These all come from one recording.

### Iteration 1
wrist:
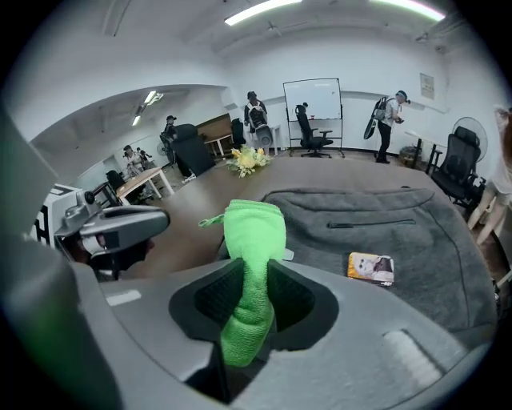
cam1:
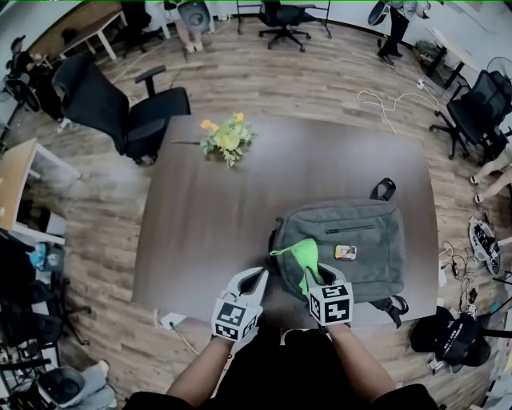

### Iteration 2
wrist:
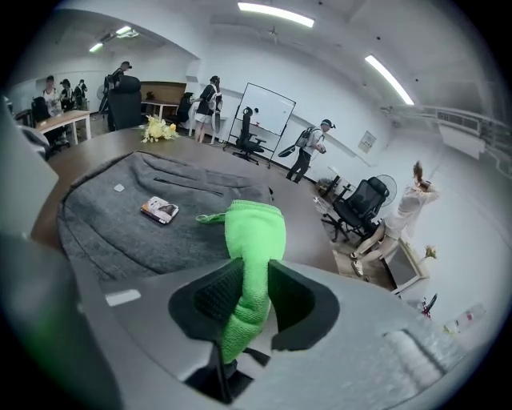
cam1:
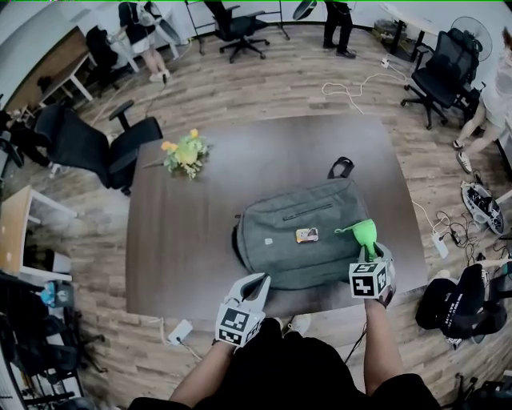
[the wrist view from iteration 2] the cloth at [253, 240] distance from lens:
0.11 metres
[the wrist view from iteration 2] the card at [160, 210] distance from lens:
0.19 metres
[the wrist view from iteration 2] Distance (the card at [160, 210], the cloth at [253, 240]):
0.19 metres
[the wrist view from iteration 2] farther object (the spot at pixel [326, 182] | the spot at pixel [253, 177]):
The spot at pixel [326, 182]
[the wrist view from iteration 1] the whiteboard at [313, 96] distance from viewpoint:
1.91 metres
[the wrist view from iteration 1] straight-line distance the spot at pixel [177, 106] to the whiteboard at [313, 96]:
4.87 metres
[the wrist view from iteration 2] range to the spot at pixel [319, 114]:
2.43 metres
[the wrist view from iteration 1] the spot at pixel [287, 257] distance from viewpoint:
0.17 metres
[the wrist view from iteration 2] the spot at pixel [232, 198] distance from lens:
0.24 metres
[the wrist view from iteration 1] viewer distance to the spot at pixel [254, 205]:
0.12 metres
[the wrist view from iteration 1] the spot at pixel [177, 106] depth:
3.54 metres
